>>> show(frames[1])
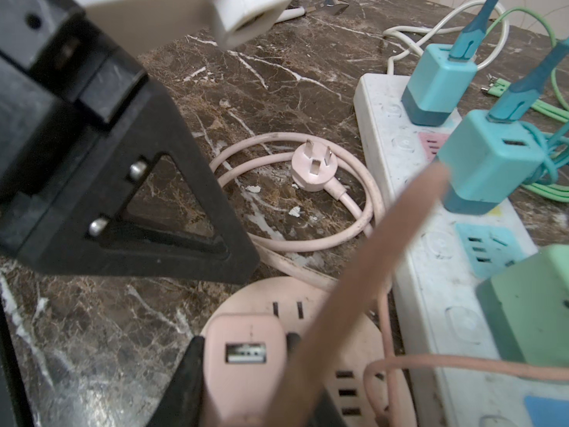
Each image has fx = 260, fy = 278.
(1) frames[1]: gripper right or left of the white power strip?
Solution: left
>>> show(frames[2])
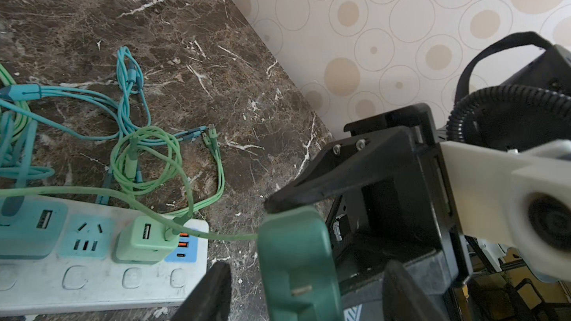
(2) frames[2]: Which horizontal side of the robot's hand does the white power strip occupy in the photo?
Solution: left
